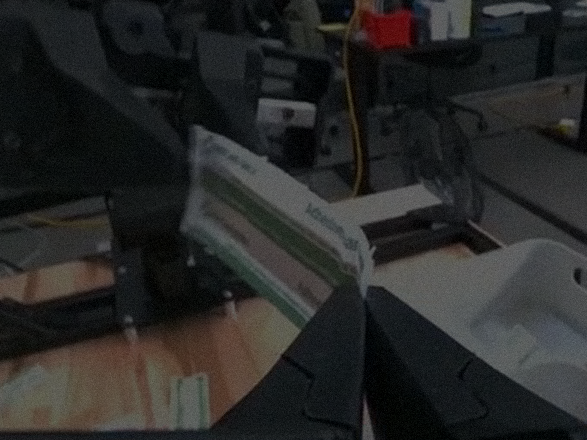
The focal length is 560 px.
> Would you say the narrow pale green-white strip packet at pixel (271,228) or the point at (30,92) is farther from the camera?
The point at (30,92).
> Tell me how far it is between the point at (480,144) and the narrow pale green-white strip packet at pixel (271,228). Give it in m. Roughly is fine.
3.4 m.
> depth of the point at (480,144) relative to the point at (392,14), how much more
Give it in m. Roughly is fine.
1.1 m.
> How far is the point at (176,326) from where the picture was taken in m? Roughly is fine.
0.6 m.
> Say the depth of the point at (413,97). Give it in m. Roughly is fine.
3.6 m.
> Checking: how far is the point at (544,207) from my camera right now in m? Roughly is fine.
2.5 m.
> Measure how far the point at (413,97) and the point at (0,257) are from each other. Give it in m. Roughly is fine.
2.5 m.
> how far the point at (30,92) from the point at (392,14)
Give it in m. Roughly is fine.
2.2 m.
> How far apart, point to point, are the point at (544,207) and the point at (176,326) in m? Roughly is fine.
2.3 m.
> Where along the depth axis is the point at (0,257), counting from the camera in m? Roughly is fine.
2.4 m.
